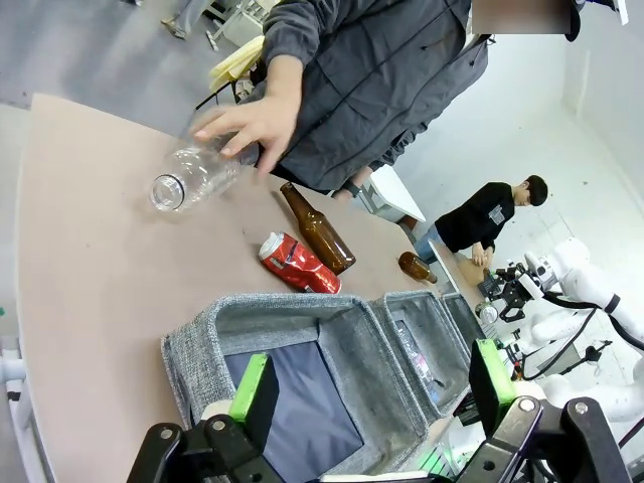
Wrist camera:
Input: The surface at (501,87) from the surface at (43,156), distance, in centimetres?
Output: 413.2
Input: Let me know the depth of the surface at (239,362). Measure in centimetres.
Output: 37.1
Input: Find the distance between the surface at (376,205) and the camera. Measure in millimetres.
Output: 1582
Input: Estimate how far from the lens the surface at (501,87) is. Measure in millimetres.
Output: 3330
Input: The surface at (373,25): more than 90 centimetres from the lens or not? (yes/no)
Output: No
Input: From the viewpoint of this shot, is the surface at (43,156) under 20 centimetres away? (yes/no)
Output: No
